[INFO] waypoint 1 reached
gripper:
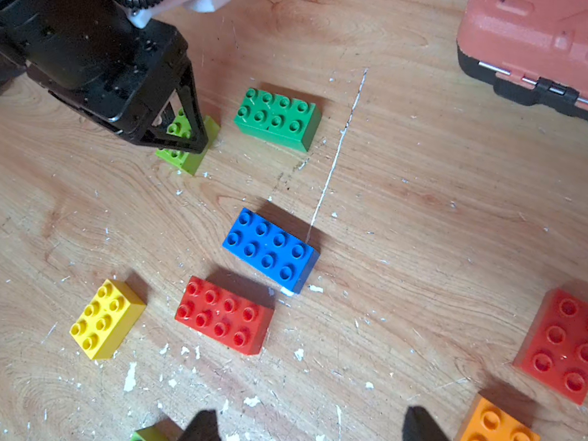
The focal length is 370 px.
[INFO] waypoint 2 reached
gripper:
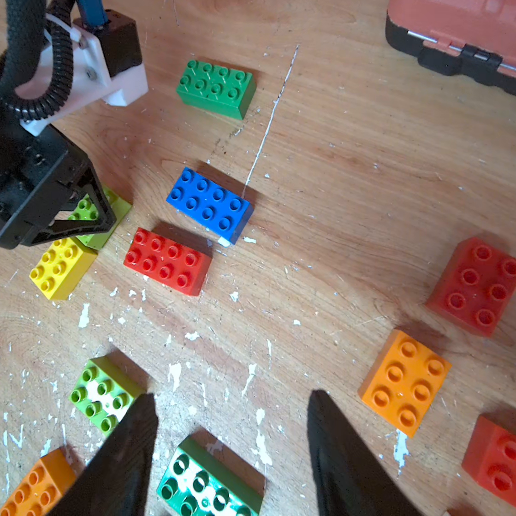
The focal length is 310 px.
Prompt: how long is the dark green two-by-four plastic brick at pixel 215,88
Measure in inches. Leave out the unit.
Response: 2.6

